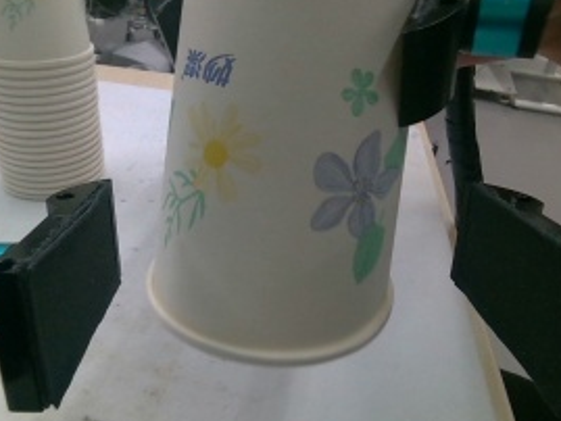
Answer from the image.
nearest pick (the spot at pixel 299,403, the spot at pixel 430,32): The spot at pixel 430,32.
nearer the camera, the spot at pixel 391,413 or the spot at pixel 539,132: The spot at pixel 391,413.
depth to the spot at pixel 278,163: 9cm.
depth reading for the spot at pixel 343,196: 9cm.
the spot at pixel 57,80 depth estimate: 26cm.
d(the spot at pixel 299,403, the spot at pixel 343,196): 14cm.
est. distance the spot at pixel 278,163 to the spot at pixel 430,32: 4cm.
